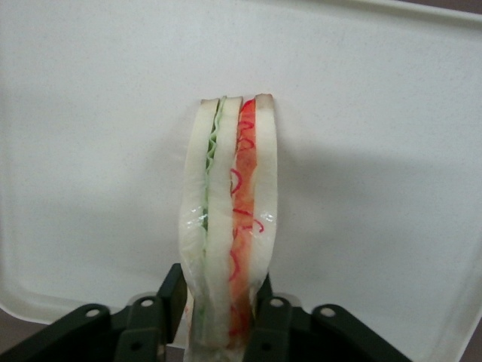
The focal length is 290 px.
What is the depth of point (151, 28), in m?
0.180
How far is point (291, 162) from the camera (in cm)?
19.9
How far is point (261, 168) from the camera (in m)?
0.142
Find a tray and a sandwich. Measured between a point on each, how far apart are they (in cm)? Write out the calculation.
Tray: at (91, 151), depth ≈ 20.5 cm
Sandwich: at (230, 219), depth ≈ 13.6 cm
Offset across the image ≈ 10.8 cm
Depth offset = 20.5 - 13.6 = 6.9 cm
Distance = sqrt(offset across the image^2 + depth offset^2) = sqrt(10.8^2 + 6.9^2) = 12.8 cm
